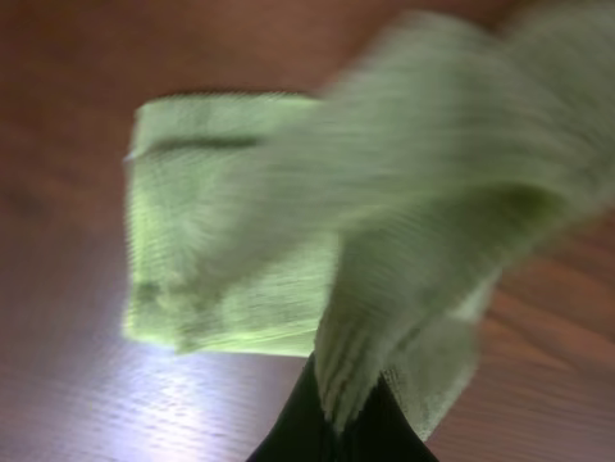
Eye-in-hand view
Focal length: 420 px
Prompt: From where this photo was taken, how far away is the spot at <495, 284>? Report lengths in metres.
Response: It's 0.199 metres away.

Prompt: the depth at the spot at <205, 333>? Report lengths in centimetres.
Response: The depth is 20.0 centimetres.

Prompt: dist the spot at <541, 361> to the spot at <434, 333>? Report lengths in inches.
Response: Looks like 2.4 inches.

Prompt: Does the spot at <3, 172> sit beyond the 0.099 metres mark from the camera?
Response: yes

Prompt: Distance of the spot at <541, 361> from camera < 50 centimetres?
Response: yes

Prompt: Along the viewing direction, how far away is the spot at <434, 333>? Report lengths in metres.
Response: About 0.196 metres from the camera.

